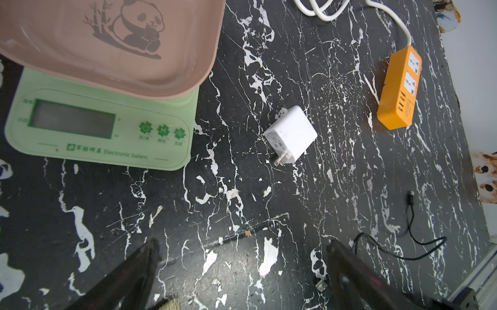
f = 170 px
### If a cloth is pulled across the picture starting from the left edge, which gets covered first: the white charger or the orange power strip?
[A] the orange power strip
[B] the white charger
[B] the white charger

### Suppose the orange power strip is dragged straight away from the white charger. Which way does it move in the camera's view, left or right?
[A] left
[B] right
[B] right

